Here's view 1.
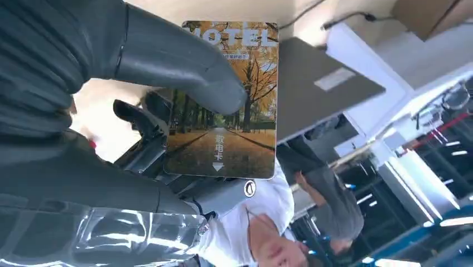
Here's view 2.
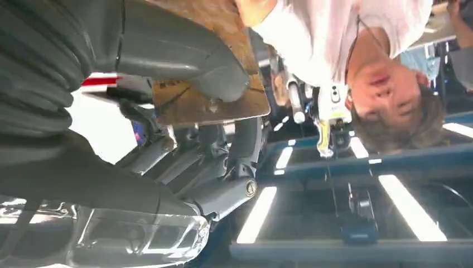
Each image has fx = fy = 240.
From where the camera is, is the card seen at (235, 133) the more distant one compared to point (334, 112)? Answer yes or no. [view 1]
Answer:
No.
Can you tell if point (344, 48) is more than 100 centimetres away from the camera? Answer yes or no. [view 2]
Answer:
No.
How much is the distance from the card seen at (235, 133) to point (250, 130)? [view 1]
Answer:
Just about 0.8 centimetres.
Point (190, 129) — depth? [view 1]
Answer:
Depth: 12.3 centimetres.
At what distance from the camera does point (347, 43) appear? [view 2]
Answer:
I'd estimate 72.0 centimetres.
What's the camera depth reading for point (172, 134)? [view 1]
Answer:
It's roughly 12.4 centimetres from the lens.
